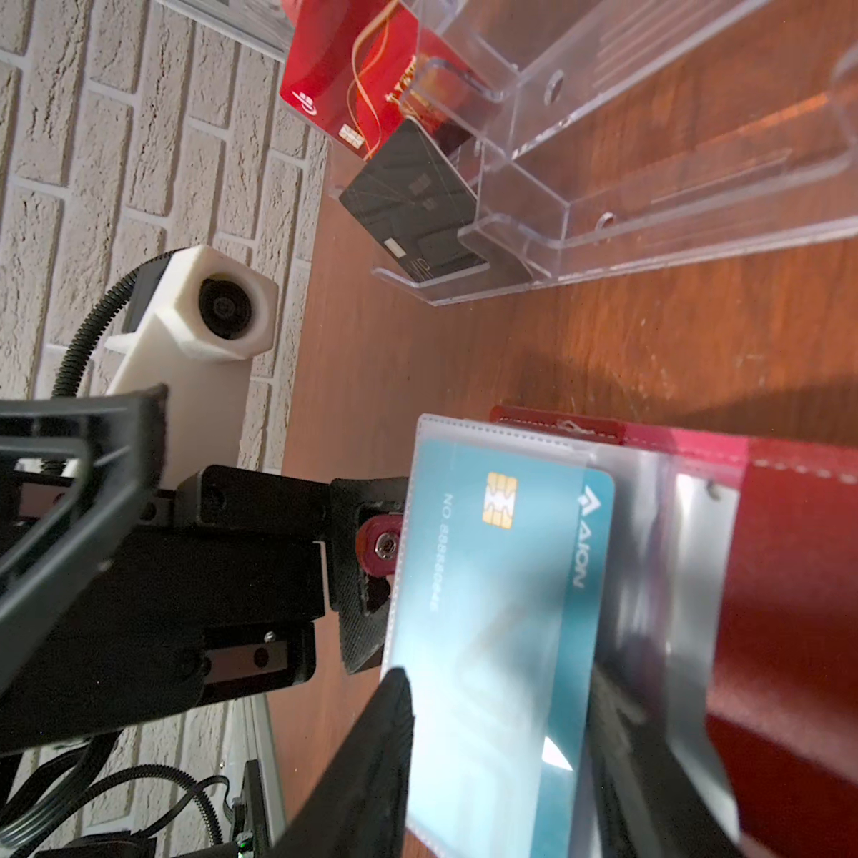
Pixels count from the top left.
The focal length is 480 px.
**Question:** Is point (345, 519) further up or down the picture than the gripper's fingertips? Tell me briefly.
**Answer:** In the picture, point (345, 519) appears further up.

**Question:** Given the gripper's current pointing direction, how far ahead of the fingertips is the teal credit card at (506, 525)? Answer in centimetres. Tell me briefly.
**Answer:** Something like 2.0 centimetres.

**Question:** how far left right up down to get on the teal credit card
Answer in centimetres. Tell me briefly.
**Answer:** Move the gripper 0.3 centimetres right and 2.3 centimetres up.

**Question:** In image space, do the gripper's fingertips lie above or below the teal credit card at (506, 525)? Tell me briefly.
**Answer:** In the photo, the gripper's fingertips are below the teal credit card at (506, 525).

